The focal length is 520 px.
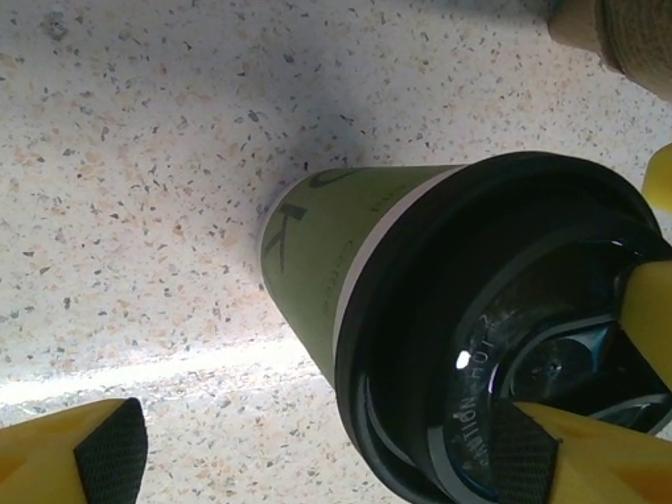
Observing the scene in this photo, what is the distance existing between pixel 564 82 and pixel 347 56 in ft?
0.403

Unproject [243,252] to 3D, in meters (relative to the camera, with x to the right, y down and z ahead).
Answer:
(-0.037, 0.000, 0.206)

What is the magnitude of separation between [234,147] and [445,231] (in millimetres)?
114

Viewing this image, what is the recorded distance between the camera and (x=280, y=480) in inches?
9.38

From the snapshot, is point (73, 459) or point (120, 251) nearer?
point (73, 459)

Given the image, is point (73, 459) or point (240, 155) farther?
point (240, 155)

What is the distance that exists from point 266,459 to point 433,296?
0.165 metres

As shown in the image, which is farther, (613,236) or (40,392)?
(40,392)

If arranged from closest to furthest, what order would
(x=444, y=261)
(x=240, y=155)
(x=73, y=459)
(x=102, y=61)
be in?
1. (x=73, y=459)
2. (x=444, y=261)
3. (x=102, y=61)
4. (x=240, y=155)

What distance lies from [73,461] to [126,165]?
5.20 inches

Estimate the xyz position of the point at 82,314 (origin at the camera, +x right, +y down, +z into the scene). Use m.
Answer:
(-0.093, 0.023, 0.183)

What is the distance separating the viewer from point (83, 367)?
0.188 meters

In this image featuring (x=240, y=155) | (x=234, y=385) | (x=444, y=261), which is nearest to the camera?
(x=444, y=261)

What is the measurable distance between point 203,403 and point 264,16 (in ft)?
0.511

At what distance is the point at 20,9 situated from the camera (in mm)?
154

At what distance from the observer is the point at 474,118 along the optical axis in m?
0.241

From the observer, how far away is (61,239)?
0.572ft

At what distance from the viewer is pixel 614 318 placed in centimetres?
11.2

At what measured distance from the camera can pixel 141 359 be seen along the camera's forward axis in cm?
19.7

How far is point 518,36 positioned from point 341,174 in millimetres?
128

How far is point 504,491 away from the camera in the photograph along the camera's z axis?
0.089 metres

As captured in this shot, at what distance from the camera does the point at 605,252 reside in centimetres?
10.9

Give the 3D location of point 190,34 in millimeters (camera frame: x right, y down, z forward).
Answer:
(-52, -78, 178)
